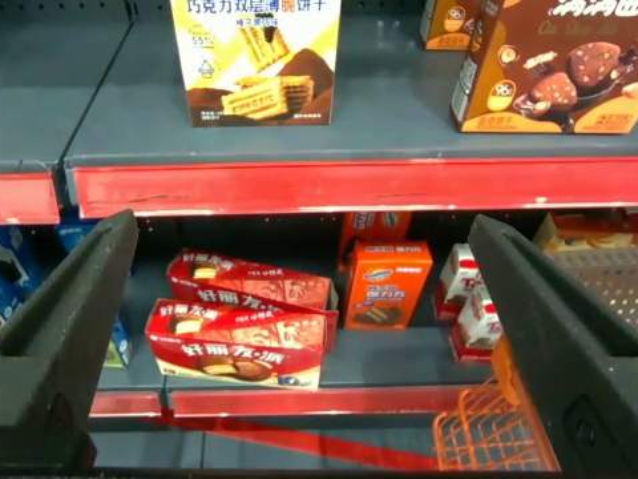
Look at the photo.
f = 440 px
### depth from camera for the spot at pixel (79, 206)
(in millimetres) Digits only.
324

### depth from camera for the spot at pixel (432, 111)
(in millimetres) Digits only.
399

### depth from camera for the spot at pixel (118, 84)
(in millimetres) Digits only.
399

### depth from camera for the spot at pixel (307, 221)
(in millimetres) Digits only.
811

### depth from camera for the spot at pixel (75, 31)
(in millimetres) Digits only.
477

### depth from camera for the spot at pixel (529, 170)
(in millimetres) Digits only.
373

